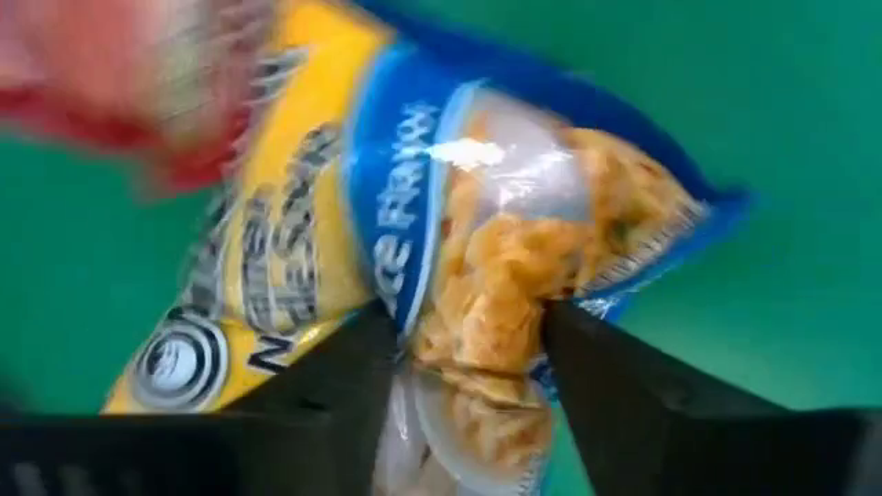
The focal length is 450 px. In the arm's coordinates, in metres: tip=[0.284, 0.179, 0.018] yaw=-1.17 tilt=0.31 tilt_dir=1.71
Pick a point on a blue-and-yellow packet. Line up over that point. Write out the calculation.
Blue-and-yellow packet: at (455, 236)
Going straight down, the gripper lands at: (481, 323)
Gap right in the image ≈ -0.004 m
Gap up in the image ≈ 0.023 m
Image right, in the arm's axes = (cos(yaw), sin(yaw)) = (cos(-1.17), sin(-1.17)) = (0.390, -0.921)
Image up, in the arm's axes = (-sin(yaw), cos(yaw)) = (0.921, 0.390)
Move = gap right × image right + gap up × image up = -0.004 × (0.390, -0.921) + 0.023 × (0.921, 0.390) = (0.020, 0.013) m
Goal = tip + move = (0.284, 0.179) + (0.020, 0.013) = (0.304, 0.192) m
Distance to move = √(0.020² + 0.013²) = 0.024 m
Lined up before moving (within 0.02 m)? 0.024 ≥ 0.02, so no
